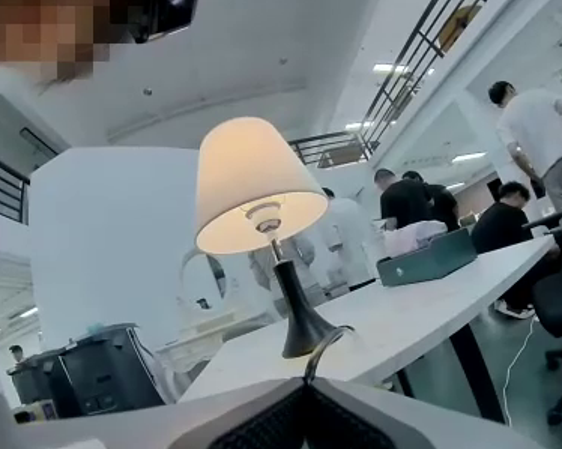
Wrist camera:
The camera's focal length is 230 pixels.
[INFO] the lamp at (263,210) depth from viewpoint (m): 0.35
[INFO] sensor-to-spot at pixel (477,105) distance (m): 2.03
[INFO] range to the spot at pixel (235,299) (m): 2.15
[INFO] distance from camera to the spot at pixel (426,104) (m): 2.74
